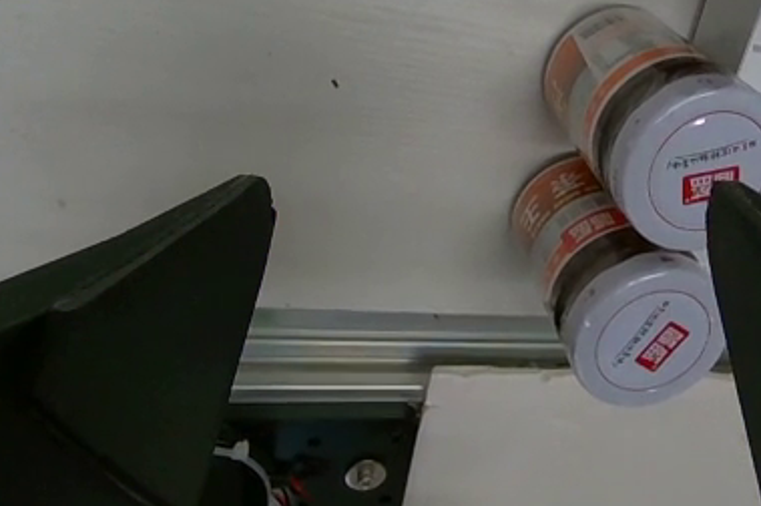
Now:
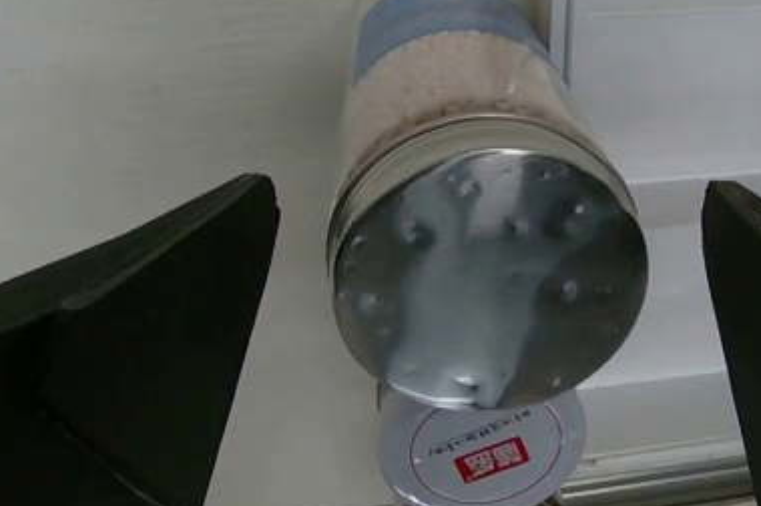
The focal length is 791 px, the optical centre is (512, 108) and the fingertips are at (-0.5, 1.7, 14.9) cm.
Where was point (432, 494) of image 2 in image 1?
[654, 212]
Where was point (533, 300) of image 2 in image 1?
out of view
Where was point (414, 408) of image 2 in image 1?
[669, 119]
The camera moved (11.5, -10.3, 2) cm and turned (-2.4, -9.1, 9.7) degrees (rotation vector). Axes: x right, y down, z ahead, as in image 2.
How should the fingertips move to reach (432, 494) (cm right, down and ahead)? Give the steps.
Same point in image 1: (654, 212)
Lens distortion: small
Without the rotation = (654, 212) rotated by (2.4, 9.1, -9.7) degrees = (801, 145)
Parallax in x = 801 - 432 = 369 px
Pixels from centre = 801 - 512 = 289 px
Depth = (focal length × move right - pixels from centre × move ahead) / parallax = (791 × 11.5 - 289 × 2) / 369 = (9096.5 - 578) / 369 = 8518.5 / 369 = 23.1 cm
Right of the camera = (x - centre x) × depth / focal length = (432 - 512) × 23.1 / 791 = -2.3 cm
Down from the camera = (y - centre y) × depth / focal length = (494 - 108) × 23.1 / 791 = 11.3 cm
Offset = (right, down, depth) - fingertips = (-2.3, 11.3, 23.1) - (-0.5, 1.7, 14.9) = (-1.8, 9.6, 8.2) cm
Between the fingers? no
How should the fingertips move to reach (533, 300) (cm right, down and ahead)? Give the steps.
Same point in image 1: out of view, so can't triangulate
Depth ≈ 14.0 cm
Right of the camera = (x - centre x) × depth / focal length = (533 - 512) × 14.0 / 791 = 0.4 cm
Down from the camera = (y - centre y) × depth / focal length = (300 - 108) × 14.0 / 791 = 3.4 cm
Offset = (right, down, depth) - fingertips = (0.4, 3.4, 14.0) - (-0.5, 1.7, 14.9) = (0.9, 1.7, -0.9) cm
Between the fingers? yes
